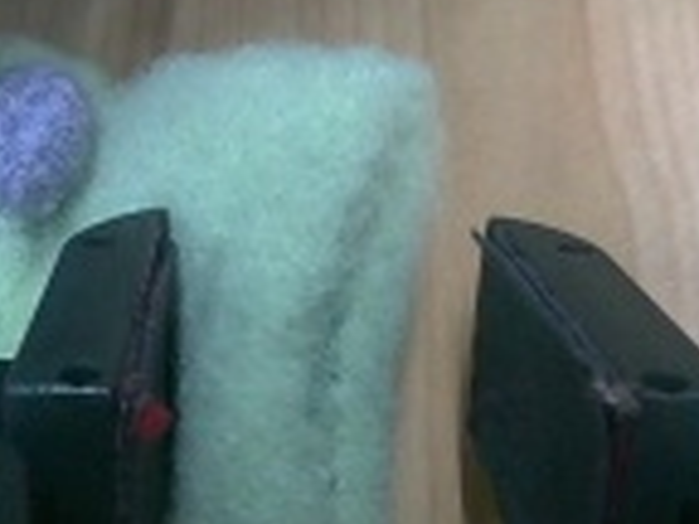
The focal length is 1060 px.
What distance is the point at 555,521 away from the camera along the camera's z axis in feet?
0.264

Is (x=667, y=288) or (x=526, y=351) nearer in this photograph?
(x=526, y=351)

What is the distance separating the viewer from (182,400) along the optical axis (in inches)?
3.65

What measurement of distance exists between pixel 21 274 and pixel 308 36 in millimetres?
55

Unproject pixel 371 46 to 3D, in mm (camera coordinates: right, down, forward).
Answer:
(2, -28, 140)

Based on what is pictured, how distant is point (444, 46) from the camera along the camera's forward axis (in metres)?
0.137

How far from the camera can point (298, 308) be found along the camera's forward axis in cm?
9.3

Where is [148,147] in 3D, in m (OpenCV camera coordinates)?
(-0.021, -0.012, 0.109)

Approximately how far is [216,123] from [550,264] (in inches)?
1.46

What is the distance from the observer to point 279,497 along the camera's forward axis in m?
0.089

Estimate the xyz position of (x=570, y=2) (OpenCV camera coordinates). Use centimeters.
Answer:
(2.7, -3.2, 13.4)

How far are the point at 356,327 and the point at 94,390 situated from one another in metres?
0.033

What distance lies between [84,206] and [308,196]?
1.11 inches

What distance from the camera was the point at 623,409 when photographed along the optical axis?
2.78 inches

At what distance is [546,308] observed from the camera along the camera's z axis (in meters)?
0.084

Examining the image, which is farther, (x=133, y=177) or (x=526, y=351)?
(x=133, y=177)

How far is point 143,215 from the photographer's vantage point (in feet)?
0.323

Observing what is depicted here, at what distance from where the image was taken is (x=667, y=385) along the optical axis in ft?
0.239

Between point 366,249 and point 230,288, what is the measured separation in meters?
0.014
